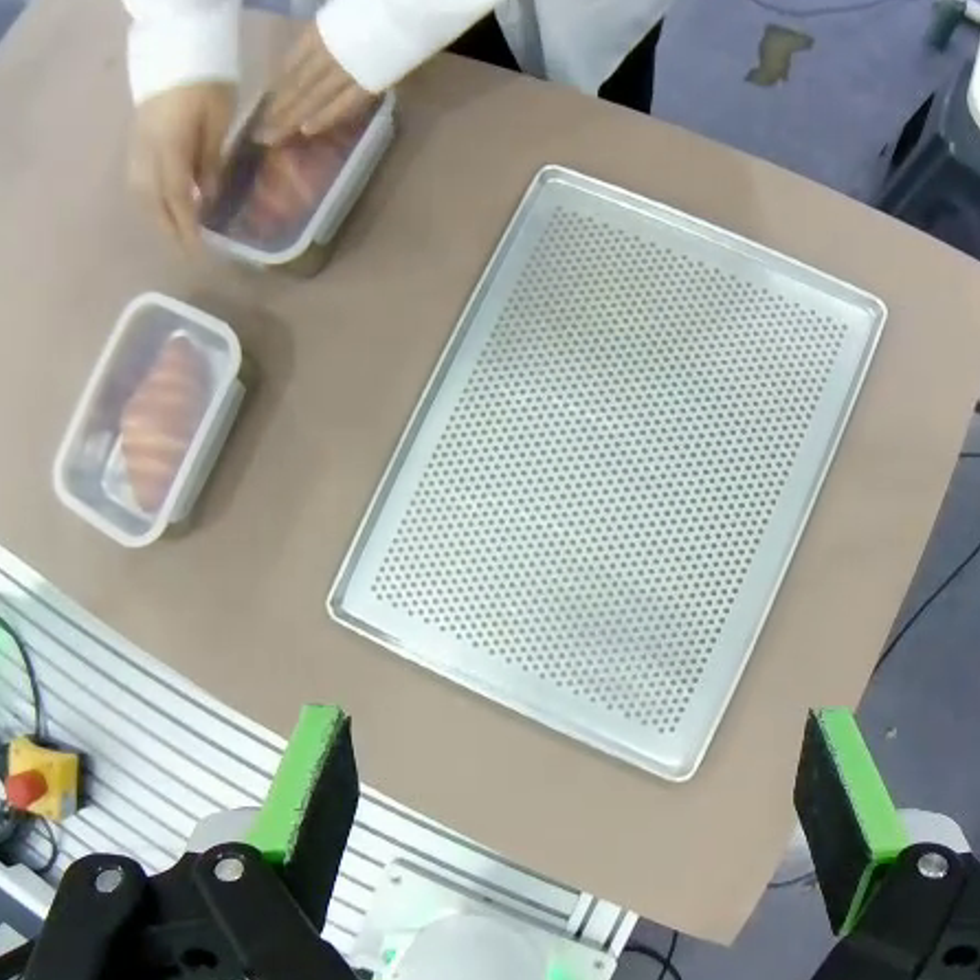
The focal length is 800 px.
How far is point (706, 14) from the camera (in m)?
1.650
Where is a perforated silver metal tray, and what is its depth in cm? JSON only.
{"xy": [576, 537], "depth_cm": 59.8}
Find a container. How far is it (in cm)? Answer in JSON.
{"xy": [157, 324], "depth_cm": 60.2}
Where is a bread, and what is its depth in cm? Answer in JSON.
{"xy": [163, 416], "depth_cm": 59.8}
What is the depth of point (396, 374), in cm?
62.3
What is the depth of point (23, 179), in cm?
67.3
